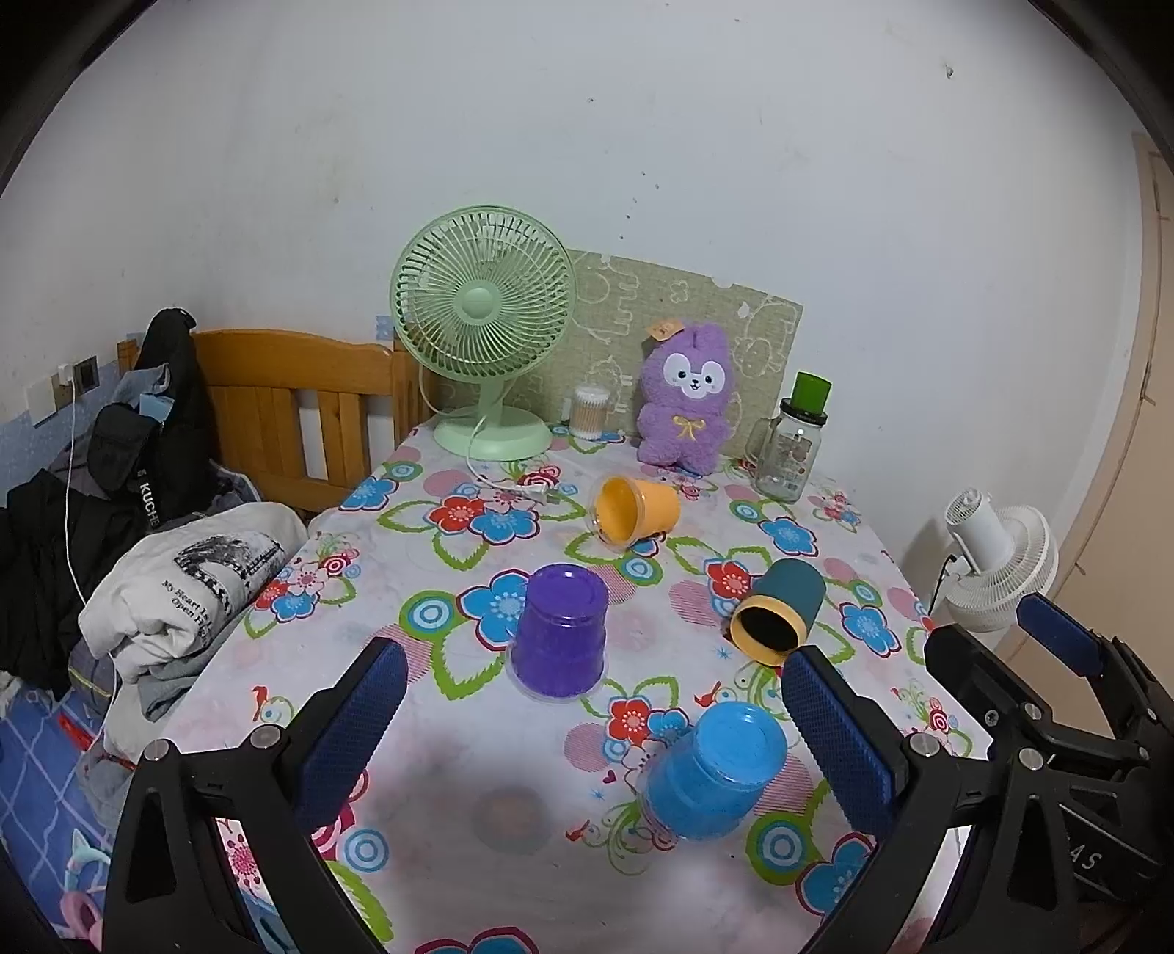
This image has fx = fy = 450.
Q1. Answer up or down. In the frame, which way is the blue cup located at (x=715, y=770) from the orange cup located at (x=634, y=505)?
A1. down

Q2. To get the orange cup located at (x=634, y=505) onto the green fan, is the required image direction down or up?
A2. up

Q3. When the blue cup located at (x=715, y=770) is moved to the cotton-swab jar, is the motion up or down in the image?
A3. up

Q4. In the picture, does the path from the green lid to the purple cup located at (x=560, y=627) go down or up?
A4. down

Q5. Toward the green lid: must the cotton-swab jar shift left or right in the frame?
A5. right

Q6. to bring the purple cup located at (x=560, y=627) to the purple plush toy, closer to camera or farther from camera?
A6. farther

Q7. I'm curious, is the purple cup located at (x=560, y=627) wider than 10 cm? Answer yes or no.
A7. no

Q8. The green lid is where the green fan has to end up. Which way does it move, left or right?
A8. right

